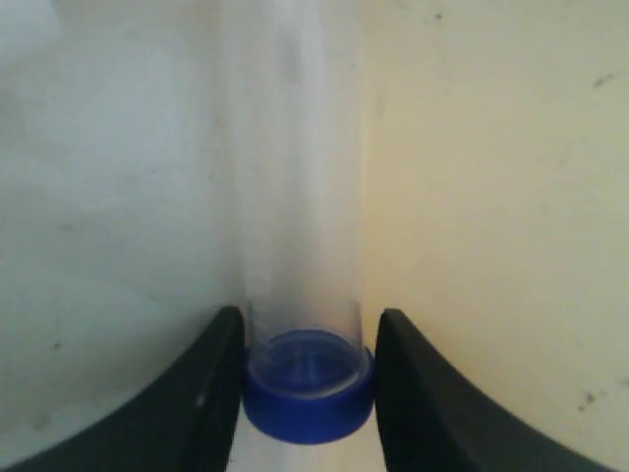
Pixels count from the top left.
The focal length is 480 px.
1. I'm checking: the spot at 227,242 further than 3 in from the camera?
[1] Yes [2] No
[1]
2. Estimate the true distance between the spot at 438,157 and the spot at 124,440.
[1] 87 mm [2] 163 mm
[1]
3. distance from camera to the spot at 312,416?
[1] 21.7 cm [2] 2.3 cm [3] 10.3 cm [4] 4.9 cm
[3]
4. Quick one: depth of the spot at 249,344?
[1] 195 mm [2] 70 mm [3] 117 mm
[3]
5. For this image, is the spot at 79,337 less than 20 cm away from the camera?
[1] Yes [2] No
[1]
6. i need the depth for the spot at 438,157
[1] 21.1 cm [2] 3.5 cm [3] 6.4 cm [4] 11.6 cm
[4]
